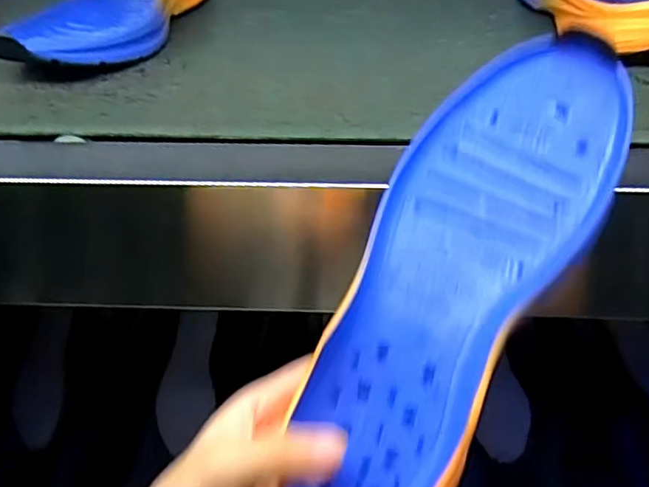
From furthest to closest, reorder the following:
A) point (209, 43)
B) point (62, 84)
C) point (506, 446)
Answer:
1. point (506, 446)
2. point (209, 43)
3. point (62, 84)

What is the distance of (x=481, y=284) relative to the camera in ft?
0.853

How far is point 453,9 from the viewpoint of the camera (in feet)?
1.739

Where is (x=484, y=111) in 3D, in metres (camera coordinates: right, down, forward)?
(0.077, -0.063, 0.276)

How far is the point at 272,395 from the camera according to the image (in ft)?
0.895

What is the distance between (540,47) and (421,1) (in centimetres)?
32.2

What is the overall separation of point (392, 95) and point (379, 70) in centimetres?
4.2

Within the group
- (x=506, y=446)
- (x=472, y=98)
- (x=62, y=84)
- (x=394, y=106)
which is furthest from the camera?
(x=506, y=446)

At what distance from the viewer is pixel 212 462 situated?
0.233 meters

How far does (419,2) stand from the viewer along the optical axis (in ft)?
1.807

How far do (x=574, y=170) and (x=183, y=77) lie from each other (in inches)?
11.17

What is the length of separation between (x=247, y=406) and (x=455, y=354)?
10.0 cm

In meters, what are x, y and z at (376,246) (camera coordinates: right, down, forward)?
(0.025, 0.002, 0.270)

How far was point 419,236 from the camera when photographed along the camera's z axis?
273 millimetres

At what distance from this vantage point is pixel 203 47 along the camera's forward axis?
0.464 metres

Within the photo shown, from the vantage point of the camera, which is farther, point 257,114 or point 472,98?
point 257,114

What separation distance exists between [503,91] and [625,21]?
7.70 inches

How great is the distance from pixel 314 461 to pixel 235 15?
1.396ft

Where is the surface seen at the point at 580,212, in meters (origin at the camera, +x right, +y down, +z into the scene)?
(0.115, -0.014, 0.255)

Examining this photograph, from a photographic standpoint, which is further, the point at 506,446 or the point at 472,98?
the point at 506,446

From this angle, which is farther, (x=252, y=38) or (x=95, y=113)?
(x=252, y=38)

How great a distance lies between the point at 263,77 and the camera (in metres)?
0.422

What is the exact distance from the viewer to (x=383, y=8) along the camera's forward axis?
536 mm
